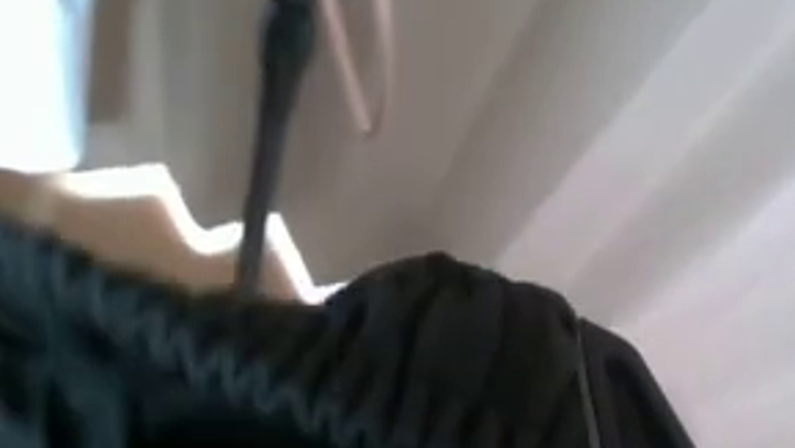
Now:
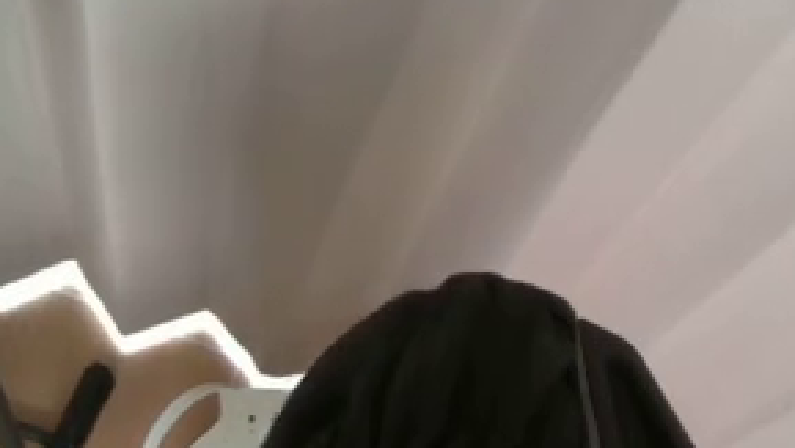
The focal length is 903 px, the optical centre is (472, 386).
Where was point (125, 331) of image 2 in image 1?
[315, 285]
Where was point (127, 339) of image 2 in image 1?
[312, 293]
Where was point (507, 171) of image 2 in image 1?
[736, 167]
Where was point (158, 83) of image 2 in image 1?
[425, 52]
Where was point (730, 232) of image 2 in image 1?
out of view
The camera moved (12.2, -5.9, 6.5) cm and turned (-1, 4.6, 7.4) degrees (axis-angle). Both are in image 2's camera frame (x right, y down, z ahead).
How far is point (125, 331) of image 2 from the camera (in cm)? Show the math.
In image 1: (315, 285)
Lens distortion: small
Without the rotation = (315, 285) rotated by (1, -4.6, -7.4) degrees = (226, 293)
Shift in x = 226 - 125 = 101 px
Pixels from centre = 226 - 472 = -246 px
Depth = (focal length · move right - pixels from centre · move ahead) / shift = (903 · 12.2 - (-246) · 6.5) / 101 = (11016.6 - (-1599)) / 101 = 12615.6 / 101 = 124.9 cm
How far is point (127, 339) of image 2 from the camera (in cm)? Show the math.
In image 1: (312, 293)
Lens distortion: small
Without the rotation = (312, 293) rotated by (1, -4.6, -7.4) degrees = (224, 302)
Shift in x = 224 - 127 = 97 px
Pixels from centre = 224 - 472 = -248 px
Depth = (focal length · move right - pixels from centre · move ahead) / shift = (903 · 12.2 - (-248) · 6.5) / 97 = (11016.6 - (-1612)) / 97 = 12628.6 / 97 = 130.2 cm
